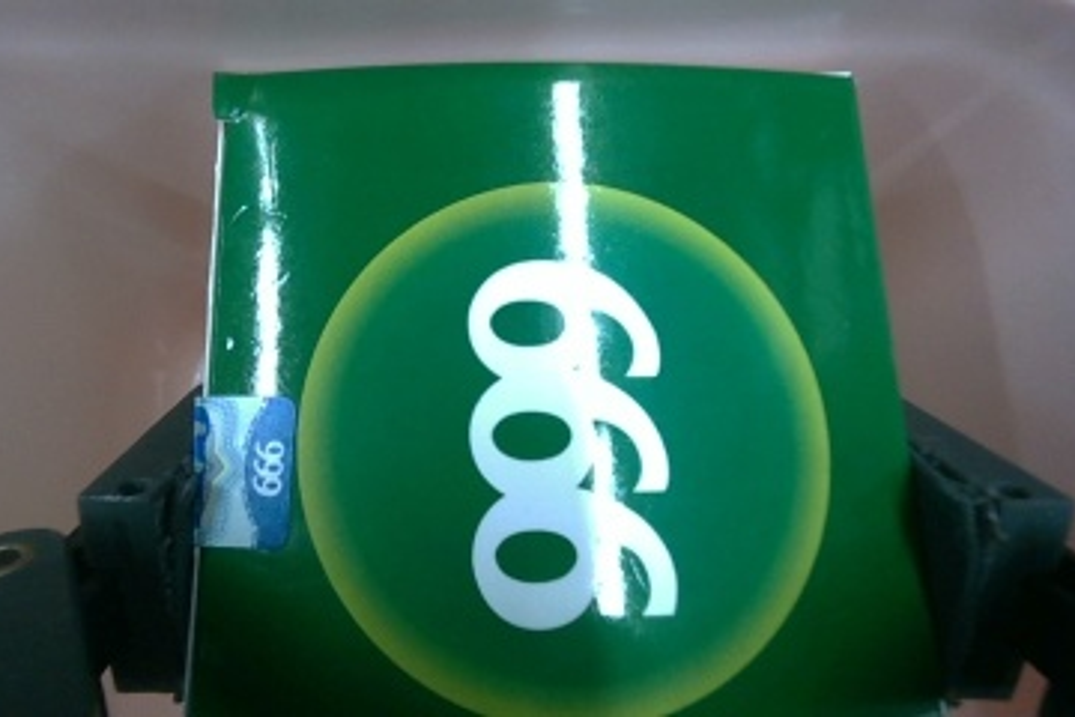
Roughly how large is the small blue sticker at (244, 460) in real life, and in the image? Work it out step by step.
Actual size ≈ 1.6 cm
Opposite edges: (244, 398), (244, 545)
Apparent size = 545 − 398 = 147 px
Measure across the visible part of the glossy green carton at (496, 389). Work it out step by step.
Actual size ≈ 7.8 cm
Opposite edges: (206, 388), (896, 392)
Apparent size = √((896 − 206)² + (392 − 388)²) = 690 px
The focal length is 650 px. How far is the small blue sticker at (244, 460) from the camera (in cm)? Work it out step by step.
Depth = focal length × actual size / apparent size = 650 × 1.6 / 147 = 7.1 cm
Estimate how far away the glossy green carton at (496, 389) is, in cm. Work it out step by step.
Depth = focal length × actual size / apparent size = 650 × 7.8 / 690 = 7.3 cm
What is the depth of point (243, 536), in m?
0.070
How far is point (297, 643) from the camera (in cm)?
6.8
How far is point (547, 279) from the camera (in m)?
0.075
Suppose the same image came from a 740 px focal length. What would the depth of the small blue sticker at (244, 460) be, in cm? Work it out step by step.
Depth = focal length × actual size / apparent size = 740 × 1.6 / 147 = 8.1 cm
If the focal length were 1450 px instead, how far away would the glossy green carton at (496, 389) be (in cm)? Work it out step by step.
Depth = focal length × actual size / apparent size = 1450 × 7.8 / 690 = 16.4 cm
